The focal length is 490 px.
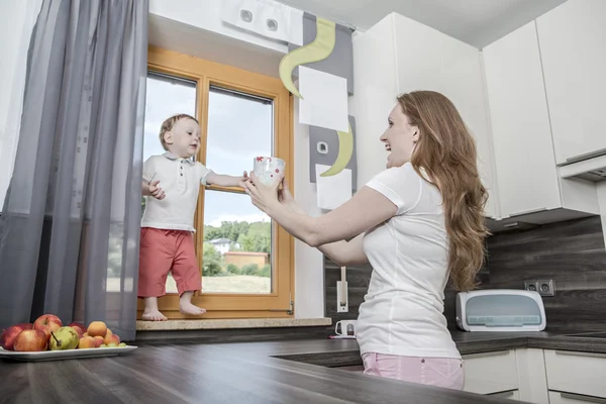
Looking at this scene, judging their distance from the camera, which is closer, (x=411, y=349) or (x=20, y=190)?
(x=411, y=349)

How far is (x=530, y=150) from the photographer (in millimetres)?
2375

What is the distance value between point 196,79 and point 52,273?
1.14 m

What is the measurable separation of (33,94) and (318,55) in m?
1.28

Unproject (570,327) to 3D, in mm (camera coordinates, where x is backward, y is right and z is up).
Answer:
(-2451, 1343, -632)

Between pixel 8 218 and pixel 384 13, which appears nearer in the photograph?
pixel 8 218

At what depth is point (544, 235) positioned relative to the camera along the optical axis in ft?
8.62

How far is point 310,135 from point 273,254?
0.59m

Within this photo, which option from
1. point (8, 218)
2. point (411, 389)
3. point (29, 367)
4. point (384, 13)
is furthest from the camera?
point (384, 13)

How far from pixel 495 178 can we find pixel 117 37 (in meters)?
1.89

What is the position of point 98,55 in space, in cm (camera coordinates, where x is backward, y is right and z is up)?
(-181, -76, 55)

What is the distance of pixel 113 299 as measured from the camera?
165 centimetres

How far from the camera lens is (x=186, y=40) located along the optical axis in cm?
218

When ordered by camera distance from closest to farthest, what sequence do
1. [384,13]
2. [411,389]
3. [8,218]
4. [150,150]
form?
[411,389], [8,218], [150,150], [384,13]

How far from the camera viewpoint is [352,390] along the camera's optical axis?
61 cm

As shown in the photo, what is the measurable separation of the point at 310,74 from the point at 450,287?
137 centimetres

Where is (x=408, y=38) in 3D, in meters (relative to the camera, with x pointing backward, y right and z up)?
(-2.38, 0.52, 0.80)

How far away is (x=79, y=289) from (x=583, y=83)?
224 centimetres

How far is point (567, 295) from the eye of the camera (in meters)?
2.49

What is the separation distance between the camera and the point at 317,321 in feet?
7.07

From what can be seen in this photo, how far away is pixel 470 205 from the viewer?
123 cm

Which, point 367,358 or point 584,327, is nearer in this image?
point 367,358

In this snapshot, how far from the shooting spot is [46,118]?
64.3 inches
